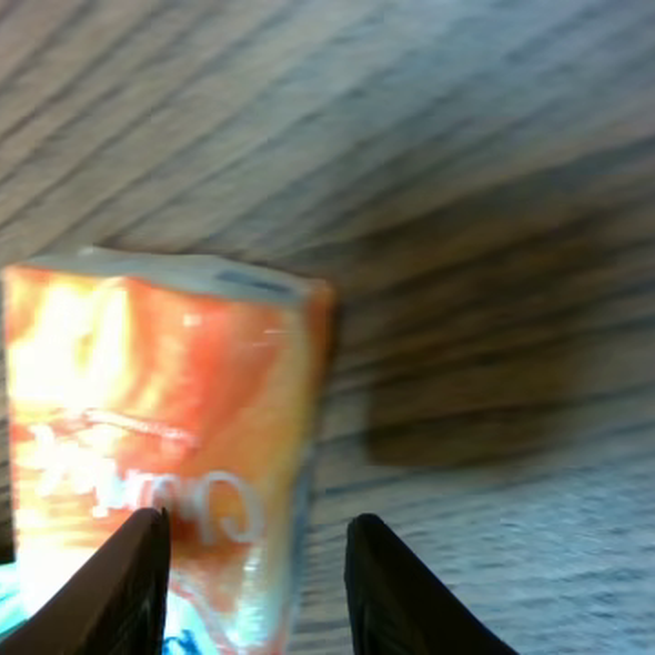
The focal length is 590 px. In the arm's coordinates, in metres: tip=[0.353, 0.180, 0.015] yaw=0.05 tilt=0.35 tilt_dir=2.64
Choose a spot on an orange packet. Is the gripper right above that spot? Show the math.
Orange packet: pixel (164, 344)
Where the gripper would land: (260, 542)
Offset right in the picture ~ -0.013 m
Offset up in the picture ~ 0.034 m
Picture right, in the arm's axes = (cos(yaw), sin(yaw)) = (cos(0.05), sin(0.05)) = (0.999, 0.050)
Picture up, in the arm's axes = (-sin(yaw), cos(yaw)) = (-0.050, 0.999)
Move = offset right * picture right + offset up * picture up = -0.013 * (0.999, 0.050) + 0.034 * (-0.050, 0.999) = (-0.015, 0.033) m
Target = tip + move = (0.353, 0.180) + (-0.015, 0.033) = (0.338, 0.213) m
Length of the move = sqrt((-0.015)**2 + 0.033**2) = 0.036 m
Lined up (within 0.02 m)? 0.036 >= 0.02, so no
